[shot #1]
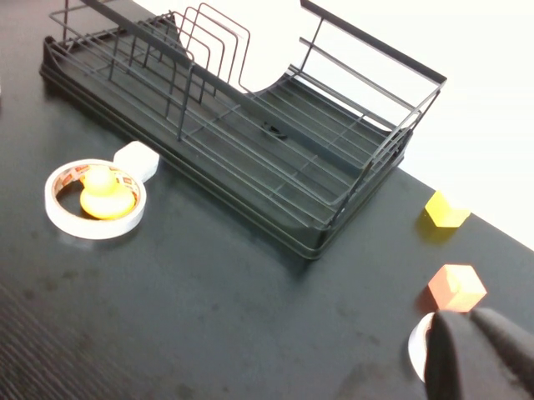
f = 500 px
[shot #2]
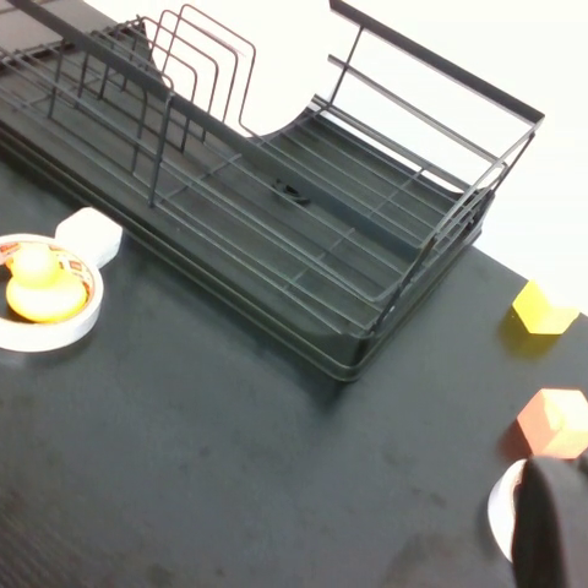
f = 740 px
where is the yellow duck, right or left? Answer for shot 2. Left
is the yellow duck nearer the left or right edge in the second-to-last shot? Left
